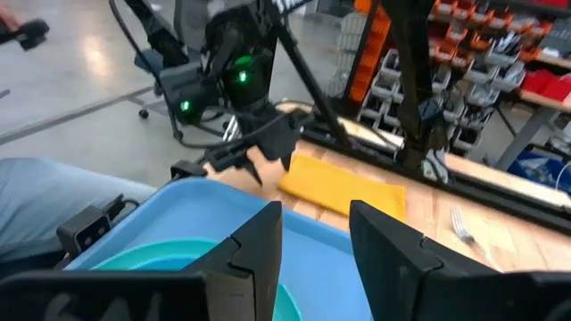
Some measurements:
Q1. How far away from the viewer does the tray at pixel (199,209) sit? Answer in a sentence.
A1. I'd say 17.2 inches.

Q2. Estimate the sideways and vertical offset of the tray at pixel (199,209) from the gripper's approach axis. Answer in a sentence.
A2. It's 5.7 inches to the left and 6.5 inches down in the gripper's frame.

